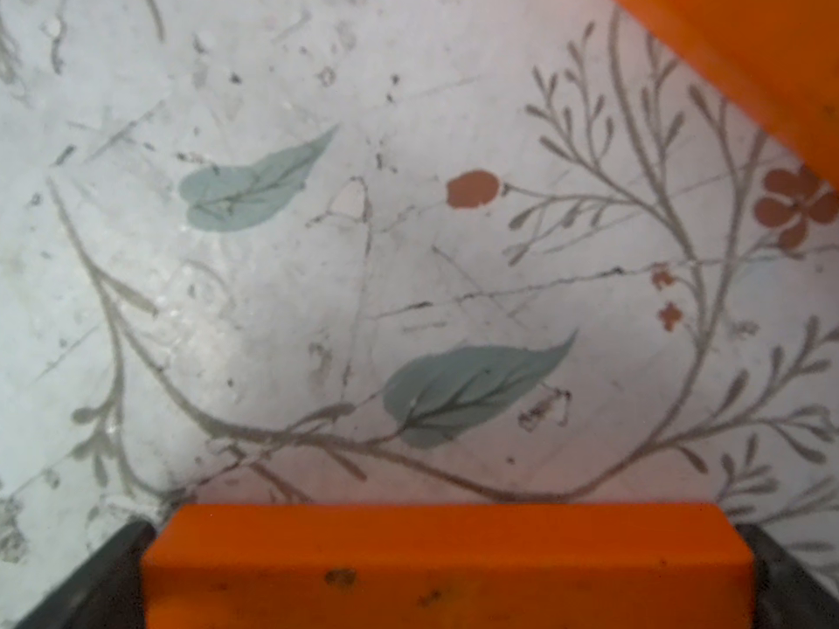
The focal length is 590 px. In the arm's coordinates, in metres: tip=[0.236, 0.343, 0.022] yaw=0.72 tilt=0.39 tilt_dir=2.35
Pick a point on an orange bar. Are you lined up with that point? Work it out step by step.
Orange bar: pixel (448, 621)
Where the gripper would land: (448, 562)
Error right in the image ≈ 0.001 m
Error up in the image ≈ -0.001 m
Image right, in the arm's axes = (cos(yaw), sin(yaw)) = (cos(0.72), sin(0.72)) = (0.752, 0.659)
Image up, in the arm's axes = (-sin(yaw), cos(yaw)) = (-0.659, 0.752)
Move = error right · image right + error up · image up = 0.001 · (0.752, 0.659) + (-0.001) · (-0.659, 0.752) = (0.001, 0.000) m
Goal = tip + move = (0.236, 0.343) + (0.001, 0.000) = (0.237, 0.343) m
Distance to move = √(0.001² + 0.000²) = 0.001 m
Lined up (within 0.02 m)? 0.001 < 0.02, so yes
